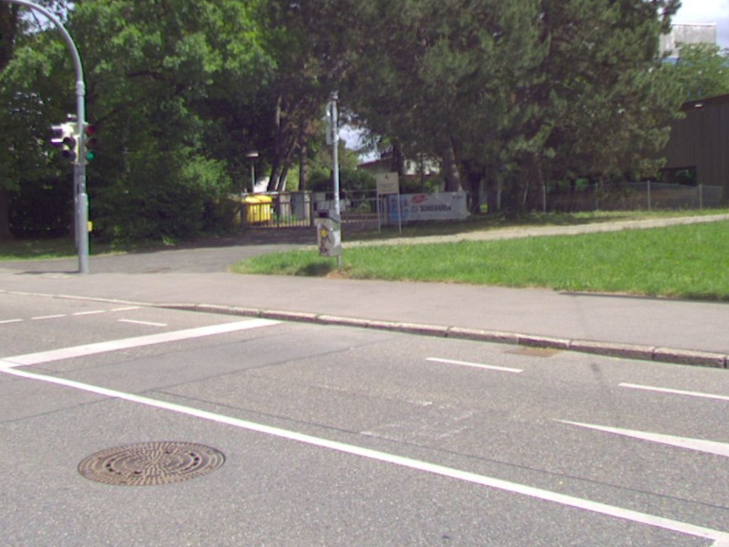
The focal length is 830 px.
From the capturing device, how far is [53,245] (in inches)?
1144

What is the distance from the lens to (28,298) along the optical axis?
15.0 meters

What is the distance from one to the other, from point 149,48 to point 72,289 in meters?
9.97

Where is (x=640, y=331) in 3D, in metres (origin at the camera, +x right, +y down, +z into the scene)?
(3.02, 0.61, 9.48)

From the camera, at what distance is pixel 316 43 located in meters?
27.5

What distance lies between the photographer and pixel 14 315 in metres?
12.1

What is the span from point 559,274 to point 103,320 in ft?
24.1

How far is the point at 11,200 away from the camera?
3028cm

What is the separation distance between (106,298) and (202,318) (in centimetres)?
308

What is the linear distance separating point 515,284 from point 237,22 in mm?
15090

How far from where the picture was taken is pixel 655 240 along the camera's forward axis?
18.0 metres

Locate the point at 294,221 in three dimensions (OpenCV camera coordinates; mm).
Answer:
(-3562, -2550, 41633)

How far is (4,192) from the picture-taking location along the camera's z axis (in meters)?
29.2

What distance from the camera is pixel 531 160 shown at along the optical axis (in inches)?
1187

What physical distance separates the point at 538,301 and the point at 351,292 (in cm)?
305

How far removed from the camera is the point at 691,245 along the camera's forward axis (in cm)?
1651

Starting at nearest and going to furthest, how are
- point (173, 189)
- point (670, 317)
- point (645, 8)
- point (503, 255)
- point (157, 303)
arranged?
point (670, 317) < point (157, 303) < point (503, 255) < point (645, 8) < point (173, 189)

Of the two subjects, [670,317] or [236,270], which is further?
[236,270]

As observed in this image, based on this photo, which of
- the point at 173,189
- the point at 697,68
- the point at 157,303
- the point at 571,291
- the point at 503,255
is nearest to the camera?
the point at 571,291

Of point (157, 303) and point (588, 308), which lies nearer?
point (588, 308)

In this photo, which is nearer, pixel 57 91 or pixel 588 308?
pixel 588 308

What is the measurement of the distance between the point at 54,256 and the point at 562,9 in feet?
57.2

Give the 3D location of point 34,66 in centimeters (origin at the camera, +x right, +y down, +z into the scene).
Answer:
(-950, -577, 2305)
